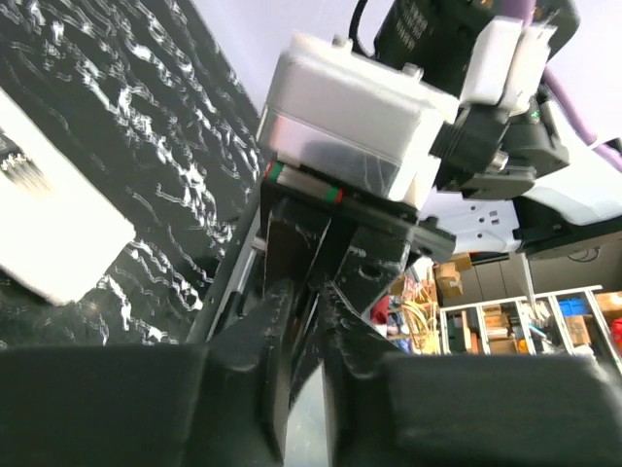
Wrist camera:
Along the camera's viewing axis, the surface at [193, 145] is 49.0 cm out.
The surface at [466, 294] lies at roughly 422.2 cm from the camera.
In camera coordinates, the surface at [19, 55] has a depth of 31.3 cm.
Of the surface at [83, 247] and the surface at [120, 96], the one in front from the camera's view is the surface at [83, 247].
